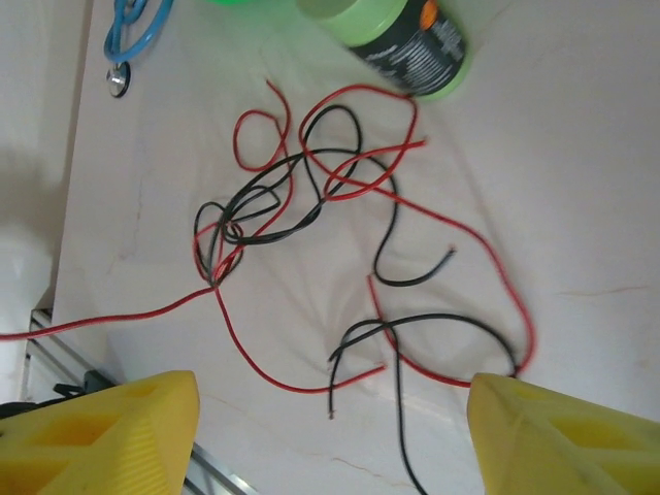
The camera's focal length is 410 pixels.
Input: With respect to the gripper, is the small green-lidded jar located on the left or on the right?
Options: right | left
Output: right
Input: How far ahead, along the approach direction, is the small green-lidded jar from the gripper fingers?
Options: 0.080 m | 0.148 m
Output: 0.148 m
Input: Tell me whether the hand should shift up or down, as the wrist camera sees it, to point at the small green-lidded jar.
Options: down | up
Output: up
